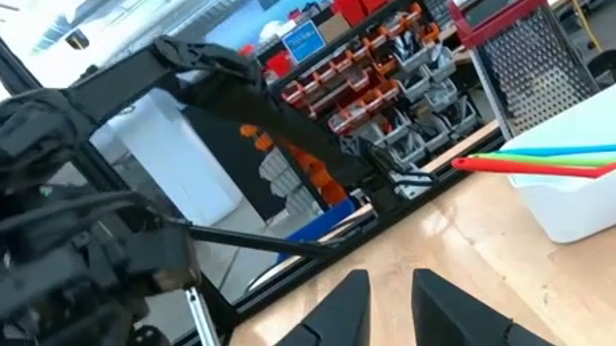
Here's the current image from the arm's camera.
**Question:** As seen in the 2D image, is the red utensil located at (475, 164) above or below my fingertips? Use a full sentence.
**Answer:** In the 2D image, the red utensil located at (475, 164) is above the fingertips.

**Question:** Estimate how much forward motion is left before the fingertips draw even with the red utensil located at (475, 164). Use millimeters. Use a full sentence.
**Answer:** The approach depth from the fingertips to the red utensil located at (475, 164) is about 359 mm.

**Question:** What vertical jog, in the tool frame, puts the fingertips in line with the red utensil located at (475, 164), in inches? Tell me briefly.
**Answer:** Move 2.3 in down.

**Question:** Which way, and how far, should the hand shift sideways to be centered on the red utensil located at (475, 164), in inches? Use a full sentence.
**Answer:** Taken left-right from the claw, the red utensil located at (475, 164) is located 5.1 in to the right.

